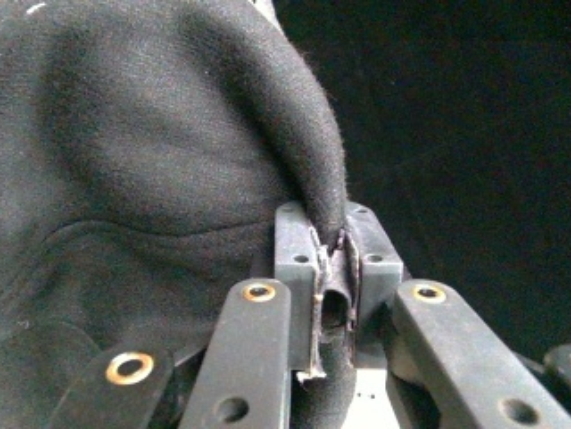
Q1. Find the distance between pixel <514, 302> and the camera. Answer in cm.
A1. Approx. 108.8 cm.

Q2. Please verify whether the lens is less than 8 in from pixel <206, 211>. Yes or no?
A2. Yes.

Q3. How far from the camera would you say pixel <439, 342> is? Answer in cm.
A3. Approx. 6.0 cm.

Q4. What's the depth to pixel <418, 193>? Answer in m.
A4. Approx. 1.234 m.

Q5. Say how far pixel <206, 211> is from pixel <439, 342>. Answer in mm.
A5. Approx. 88 mm.

